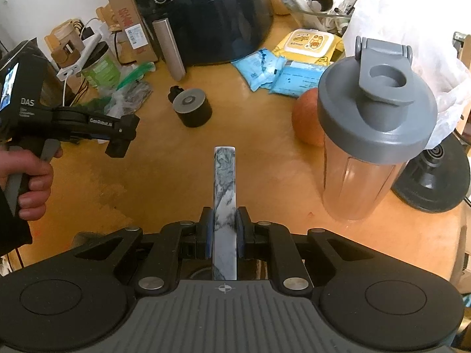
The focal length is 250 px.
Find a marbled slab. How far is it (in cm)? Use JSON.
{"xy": [226, 205], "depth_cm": 12.9}
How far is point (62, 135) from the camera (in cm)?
22.9
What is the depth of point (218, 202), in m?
0.130
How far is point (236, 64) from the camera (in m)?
0.469
